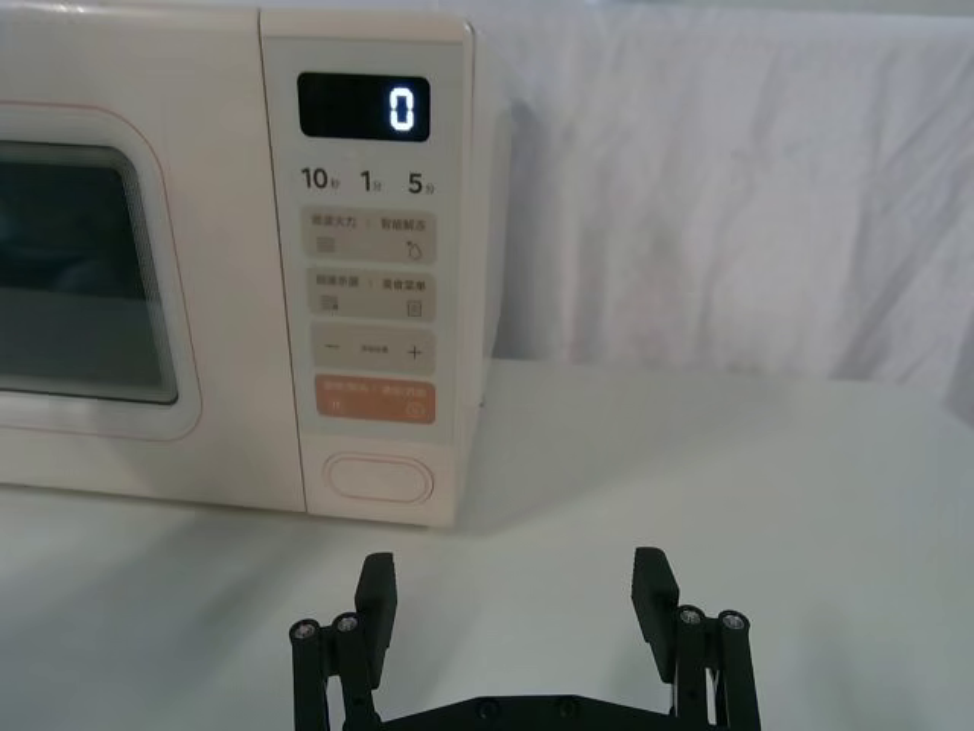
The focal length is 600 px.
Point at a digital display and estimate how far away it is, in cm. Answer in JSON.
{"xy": [361, 105], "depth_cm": 23.2}
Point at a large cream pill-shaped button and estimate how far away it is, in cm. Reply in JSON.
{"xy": [376, 478], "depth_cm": 30.7}
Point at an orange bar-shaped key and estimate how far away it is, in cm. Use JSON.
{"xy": [376, 402], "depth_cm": 28.8}
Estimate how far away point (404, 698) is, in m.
0.243
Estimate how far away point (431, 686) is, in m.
0.248
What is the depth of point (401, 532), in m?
0.332
